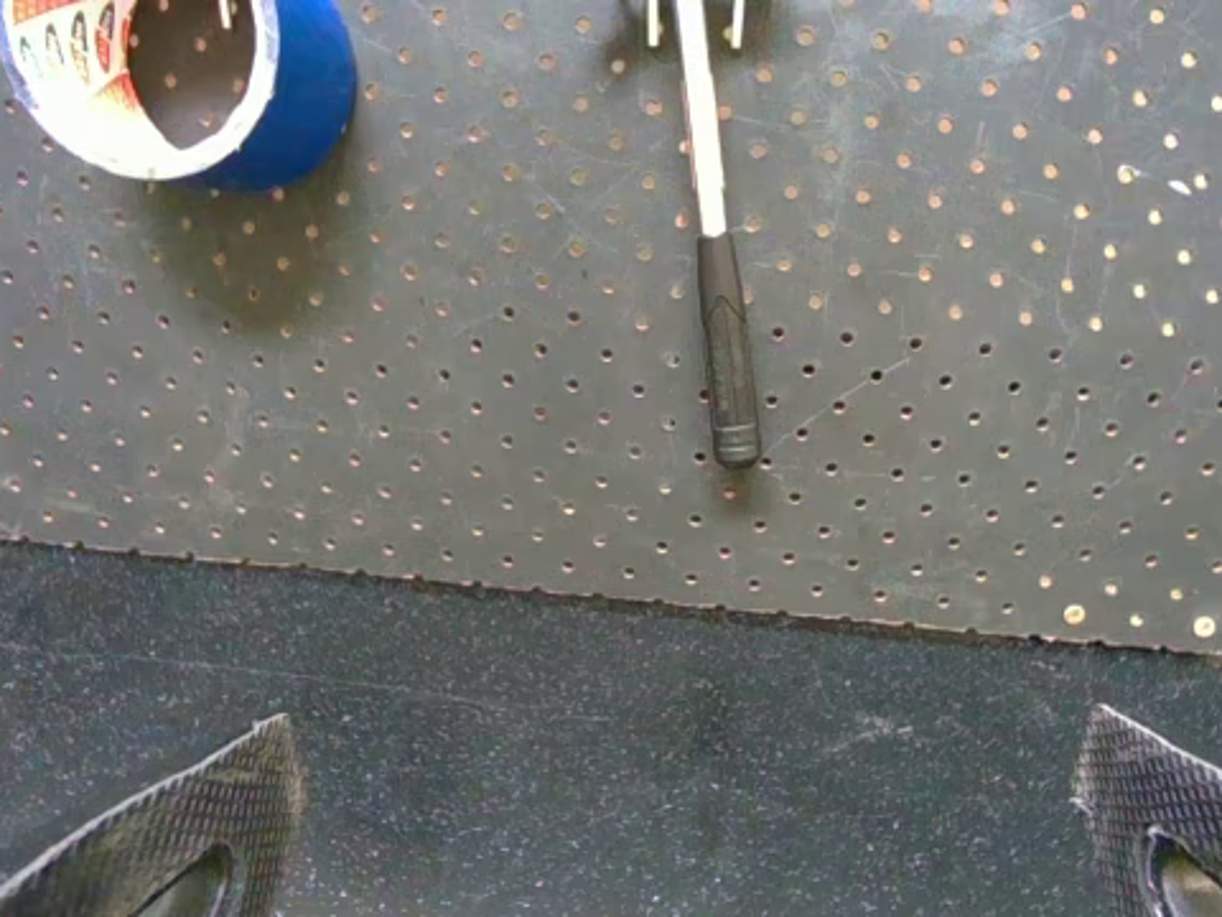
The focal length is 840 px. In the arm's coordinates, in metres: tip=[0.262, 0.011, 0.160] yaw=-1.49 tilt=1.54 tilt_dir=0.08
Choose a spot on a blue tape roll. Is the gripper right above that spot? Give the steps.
Blue tape roll: pixel (64, 59)
Where the gripper would land: below the picture
Offset right in the picture: about -0.211 m
Offset up in the picture: about 0.225 m
Picture right, in the arm's axes = (cos(yaw), sin(yaw)) = (cos(-1.49), sin(-1.49)) = (0.081, -0.997)
Picture up, in the arm's axes = (-sin(yaw), cos(yaw)) = (0.997, 0.081)
Move = offset right * picture right + offset up * picture up = -0.211 * (0.081, -0.997) + 0.225 * (0.997, 0.081) = (0.207, 0.229) m
Target = tip + move = (0.262, 0.011) + (0.207, 0.229) = (0.469, 0.240) m
Distance to move = sqrt(0.207^2 + 0.229^2) = 0.309 m
Lined up (within 0.02 m)? 0.309 >= 0.02, so no
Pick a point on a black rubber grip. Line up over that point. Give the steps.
Black rubber grip: pixel (737, 436)
Where the gripper would land: below the picture
Offset right in the picture: about 0.017 m
Offset up in the picture: about 0.210 m
Picture right, in the arm's axes = (cos(yaw), sin(yaw)) = (cos(-1.49), sin(-1.49)) = (0.081, -0.997)
Picture up, in the arm's axes = (-sin(yaw), cos(yaw)) = (0.997, 0.081)
Move = offset right * picture right + offset up * picture up = 0.017 * (0.081, -0.997) + 0.210 * (0.997, 0.081) = (0.211, 0.000) m
Target = tip + move = (0.262, 0.011) + (0.211, 0.000) = (0.473, 0.011) m
Distance to move = sqrt(0.211^2 + 0.000^2) = 0.211 m
Lined up before moving (within 0.02 m)? 0.211 >= 0.02, so no
